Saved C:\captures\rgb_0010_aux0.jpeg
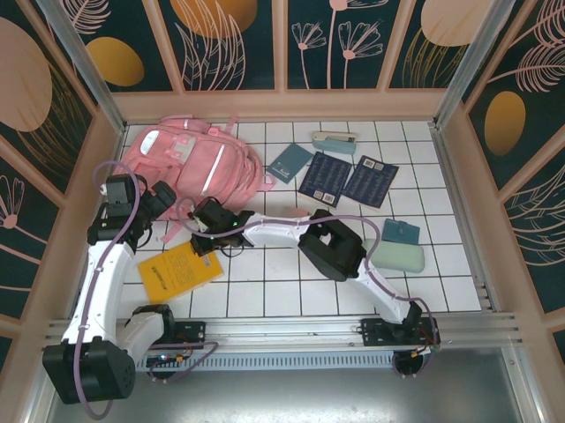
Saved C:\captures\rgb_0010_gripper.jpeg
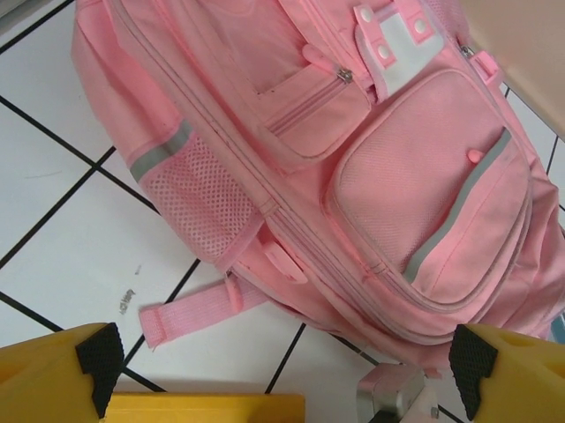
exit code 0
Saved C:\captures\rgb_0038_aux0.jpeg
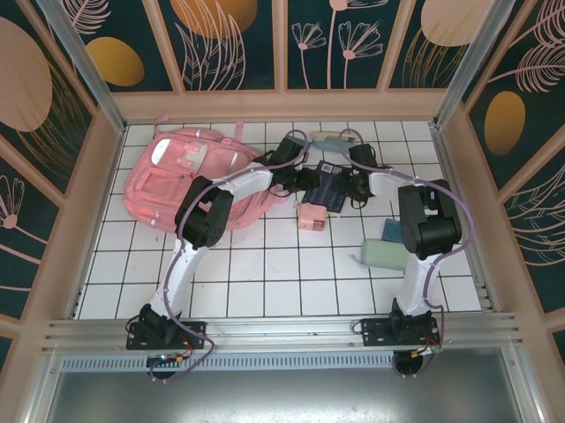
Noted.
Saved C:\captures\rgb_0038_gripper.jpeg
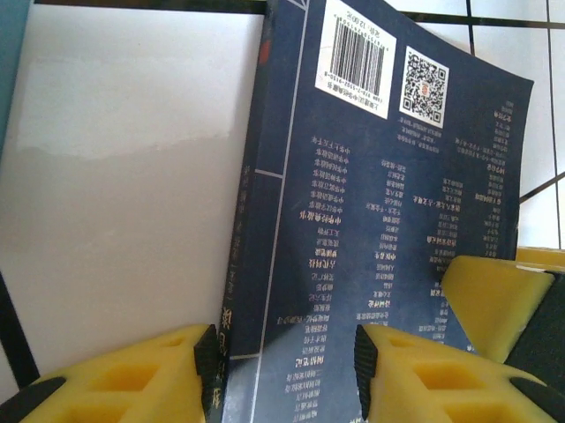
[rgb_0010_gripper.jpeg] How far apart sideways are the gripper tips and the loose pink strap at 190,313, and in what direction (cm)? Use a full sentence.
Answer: The lateral offset of the loose pink strap at 190,313 from the gripper fingertips is 6.7 centimeters left.
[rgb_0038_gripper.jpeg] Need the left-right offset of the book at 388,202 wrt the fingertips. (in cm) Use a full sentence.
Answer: The lateral move that lines the hand up with the book at 388,202 is 3.5 centimeters right.
